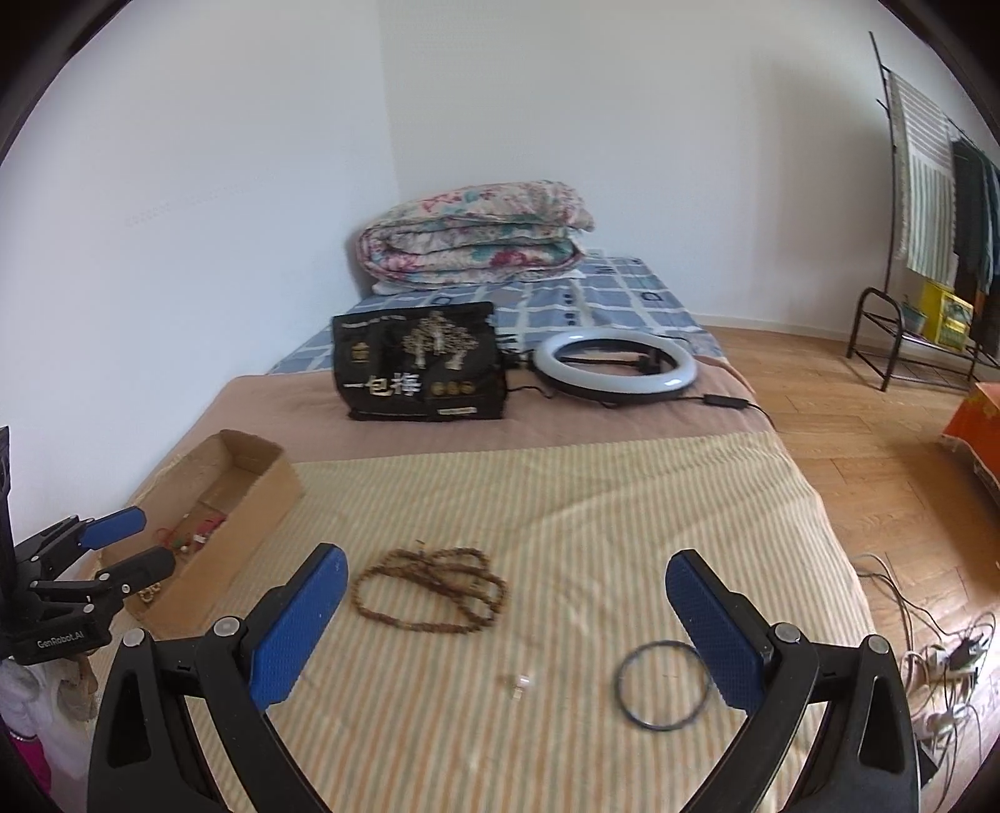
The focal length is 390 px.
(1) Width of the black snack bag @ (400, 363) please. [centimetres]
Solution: About 14.9 centimetres, judging by the image.
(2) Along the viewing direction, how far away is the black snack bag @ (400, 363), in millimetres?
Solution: 487 millimetres or so.
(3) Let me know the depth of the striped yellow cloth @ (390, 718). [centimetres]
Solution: 20.7 centimetres from the camera.
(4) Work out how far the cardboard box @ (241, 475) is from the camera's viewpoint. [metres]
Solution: Looks like 0.432 metres.
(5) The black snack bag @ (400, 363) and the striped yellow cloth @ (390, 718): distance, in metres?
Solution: My estimate is 0.408 metres.
